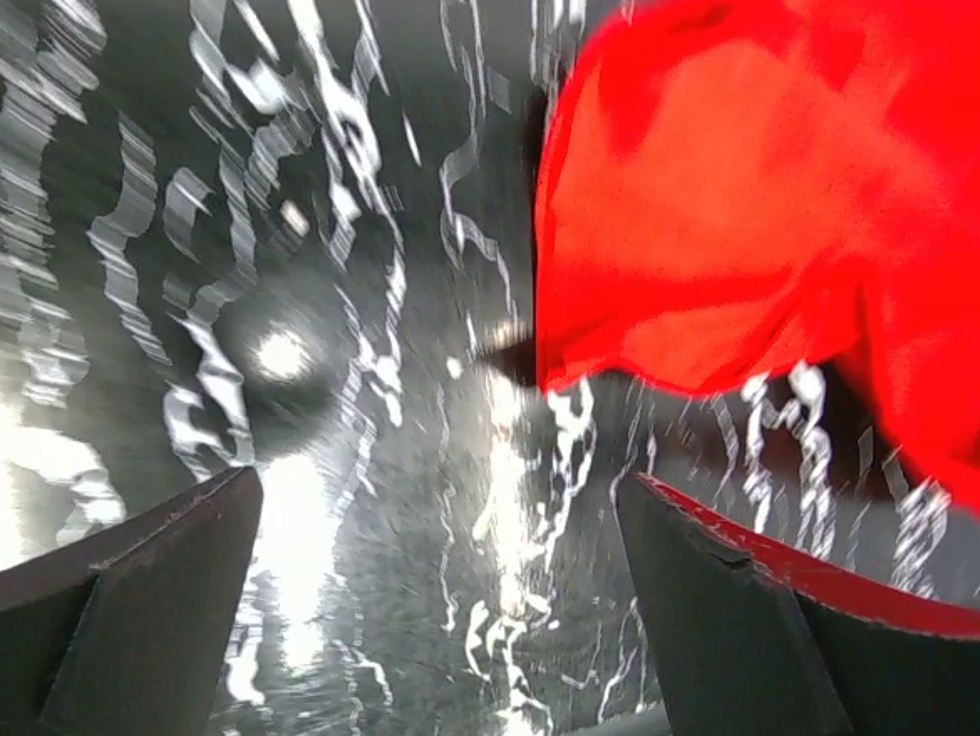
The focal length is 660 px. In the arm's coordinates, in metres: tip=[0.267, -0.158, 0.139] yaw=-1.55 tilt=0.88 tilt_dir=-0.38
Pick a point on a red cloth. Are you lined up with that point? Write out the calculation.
Red cloth: at (758, 191)
Going straight down, the gripper lands at: (305, 434)
Offset right in the picture ≈ 0.222 m
Offset up in the picture ≈ 0.117 m
Picture right, in the arm's axes = (cos(yaw), sin(yaw)) = (cos(-1.55), sin(-1.55)) = (0.021, -1.000)
Picture up, in the arm's axes = (-sin(yaw), cos(yaw)) = (1.000, 0.021)
Move = offset right × picture right + offset up × picture up = 0.222 × (0.021, -1.000) + 0.117 × (1.000, 0.021) = (0.122, -0.220) m
Target = tip + move = (0.267, -0.158) + (0.122, -0.220) = (0.389, -0.378) m
Length of the move = √(0.122² + (-0.220)²) = 0.252 m
Lined up (within 0.02 m)? 0.252 ≥ 0.02, so no
